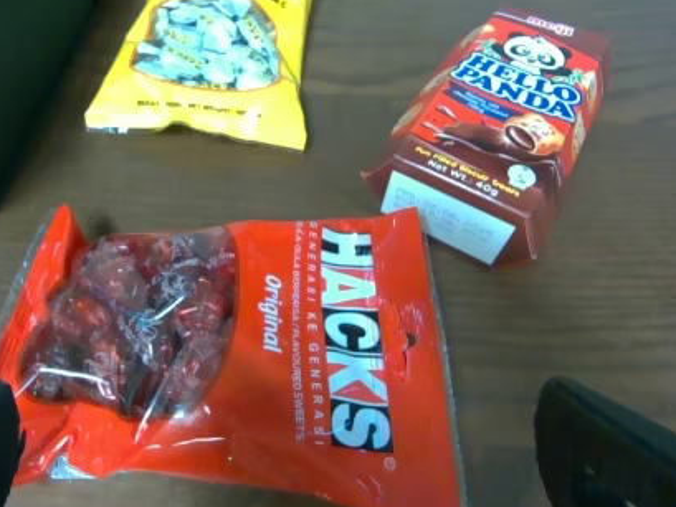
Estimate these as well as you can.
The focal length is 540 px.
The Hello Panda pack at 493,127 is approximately 0.076 meters in width.
